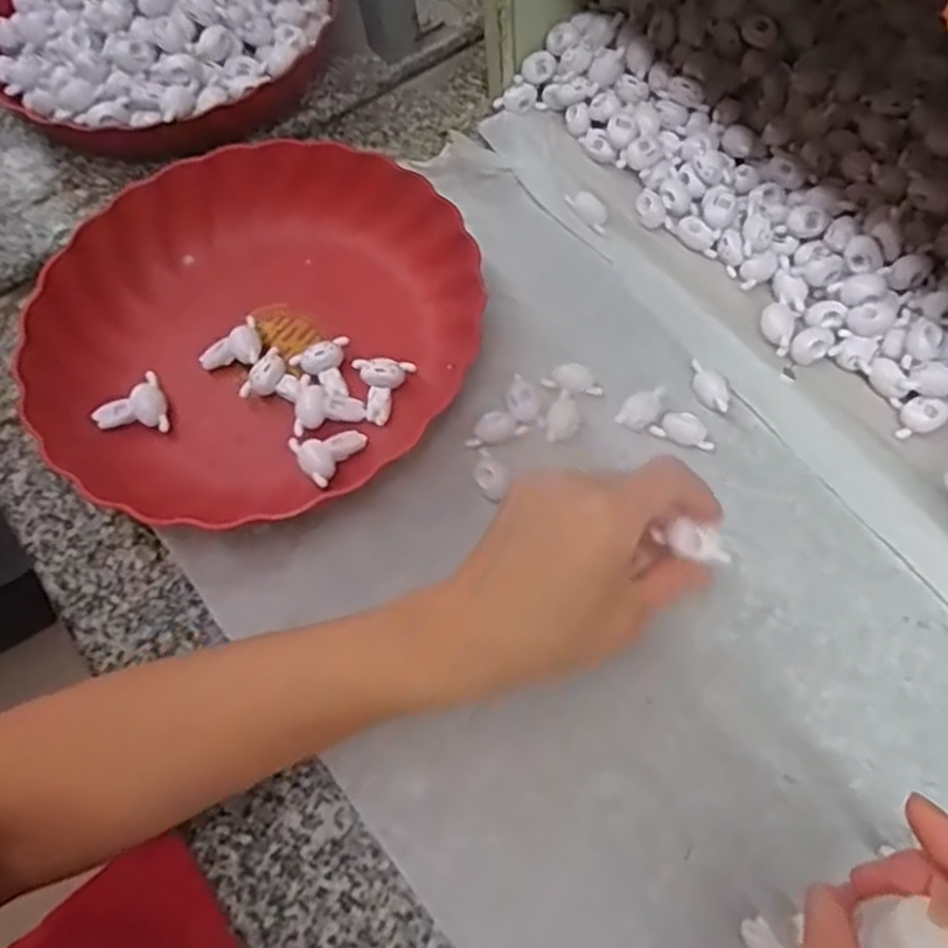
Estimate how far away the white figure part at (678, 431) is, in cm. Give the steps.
Edge pixels: (650, 429), (713, 441)
Actual size ≈ 3.5 cm
Size in pixels = √((713 - 650)² + (441 - 429)²) = 64 px
Focal length ≈ 770 px
Depth = focal length · actual size / size in pixels = 770 · 3.5 / 64 = 42.1 cm
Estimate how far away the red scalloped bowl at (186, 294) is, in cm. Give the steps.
Edge pixels: (17, 340), (481, 340)
Actual size ≈ 26.5 cm
Size in pixels = 481 - 17 = 464 px
Depth = focal length · actual size / size in pixels = 770 · 26.5 / 464 = 44.0 cm
